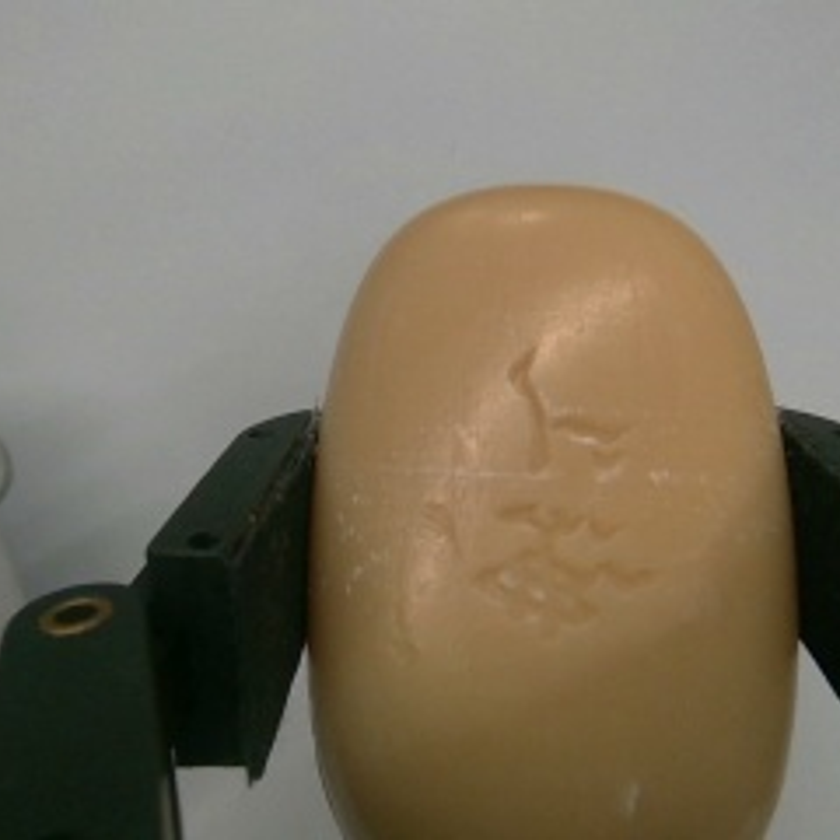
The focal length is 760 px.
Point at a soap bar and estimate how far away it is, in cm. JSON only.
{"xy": [551, 600], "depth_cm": 7.5}
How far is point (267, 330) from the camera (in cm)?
22.4
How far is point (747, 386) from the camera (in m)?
0.09
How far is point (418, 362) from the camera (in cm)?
8.5
